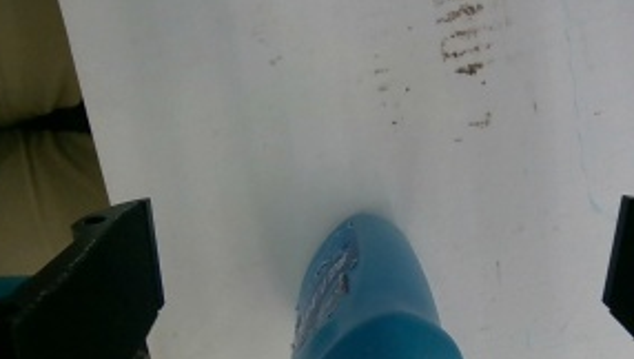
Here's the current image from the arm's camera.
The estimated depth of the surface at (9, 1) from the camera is 42.2 cm.
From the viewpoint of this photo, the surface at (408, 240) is 30.8 cm away.
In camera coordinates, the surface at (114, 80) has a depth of 30.2 cm.
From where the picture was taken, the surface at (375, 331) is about 15.2 cm away.
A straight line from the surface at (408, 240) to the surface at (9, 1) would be 39.5 cm long.
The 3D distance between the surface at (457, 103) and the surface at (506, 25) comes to 5.4 cm.
